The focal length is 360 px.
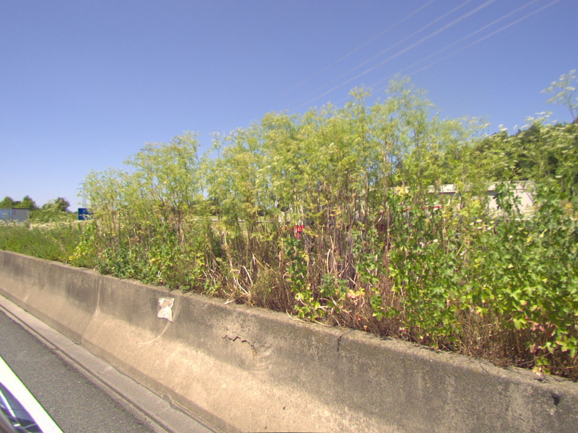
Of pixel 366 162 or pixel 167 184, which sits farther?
pixel 167 184

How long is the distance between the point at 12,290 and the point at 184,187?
5691 millimetres

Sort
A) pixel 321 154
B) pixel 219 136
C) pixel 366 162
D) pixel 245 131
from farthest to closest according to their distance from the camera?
pixel 219 136 > pixel 245 131 > pixel 321 154 > pixel 366 162

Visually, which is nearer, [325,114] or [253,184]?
[325,114]

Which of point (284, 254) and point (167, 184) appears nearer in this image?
point (284, 254)

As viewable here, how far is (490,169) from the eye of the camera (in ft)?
7.80

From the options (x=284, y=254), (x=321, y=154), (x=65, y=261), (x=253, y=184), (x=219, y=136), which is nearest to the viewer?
(x=321, y=154)

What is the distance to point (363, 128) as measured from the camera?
313 centimetres

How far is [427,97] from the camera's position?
2.31m

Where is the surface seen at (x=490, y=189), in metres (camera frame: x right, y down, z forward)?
(1.33, -0.17, 2.39)

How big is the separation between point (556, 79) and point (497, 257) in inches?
45.9

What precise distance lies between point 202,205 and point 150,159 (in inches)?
45.0

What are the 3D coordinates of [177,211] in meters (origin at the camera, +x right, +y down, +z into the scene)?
(-1.46, -0.07, 4.68)

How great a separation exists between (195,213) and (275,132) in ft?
3.95

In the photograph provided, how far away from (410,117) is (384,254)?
113 cm

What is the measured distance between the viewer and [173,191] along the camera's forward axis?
482cm

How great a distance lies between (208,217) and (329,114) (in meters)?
1.48

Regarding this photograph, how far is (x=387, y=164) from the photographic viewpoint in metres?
3.27

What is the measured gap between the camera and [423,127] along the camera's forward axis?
2.56m

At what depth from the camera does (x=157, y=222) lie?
16.1ft

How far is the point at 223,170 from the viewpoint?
3.26 meters

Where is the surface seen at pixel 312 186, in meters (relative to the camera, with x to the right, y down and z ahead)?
(0.19, -0.24, 2.91)

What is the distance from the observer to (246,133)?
4465 mm
